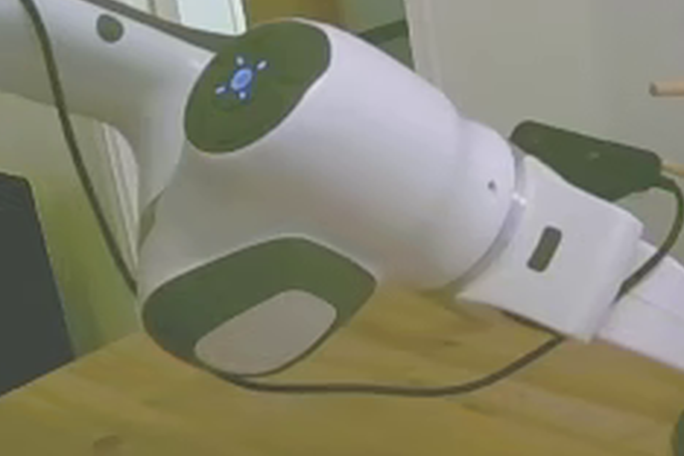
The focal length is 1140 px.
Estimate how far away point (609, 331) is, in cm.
51.5
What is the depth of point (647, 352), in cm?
51.9
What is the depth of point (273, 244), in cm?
48.3
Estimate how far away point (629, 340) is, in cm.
51.5
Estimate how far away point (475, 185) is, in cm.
51.0
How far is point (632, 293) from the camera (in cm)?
51.8
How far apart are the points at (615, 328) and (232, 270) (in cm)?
17.2
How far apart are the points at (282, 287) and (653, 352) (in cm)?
17.0
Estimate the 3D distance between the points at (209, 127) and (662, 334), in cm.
22.3
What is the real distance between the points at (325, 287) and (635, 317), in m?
0.140
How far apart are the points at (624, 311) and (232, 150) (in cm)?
19.1
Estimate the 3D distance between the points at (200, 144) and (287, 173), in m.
0.039
